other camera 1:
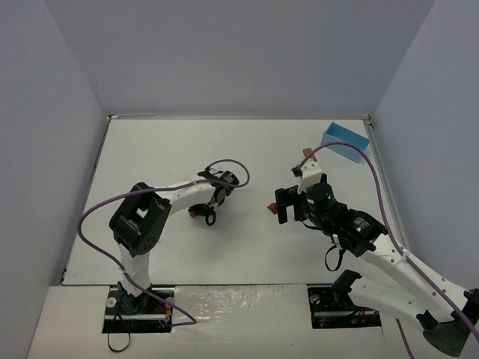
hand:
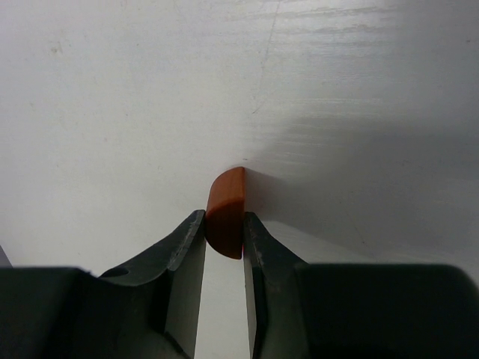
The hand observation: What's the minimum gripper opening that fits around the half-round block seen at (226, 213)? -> 1.8 cm
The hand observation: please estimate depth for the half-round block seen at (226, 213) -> 13.3 cm
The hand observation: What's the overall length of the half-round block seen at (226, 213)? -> 4.2 cm
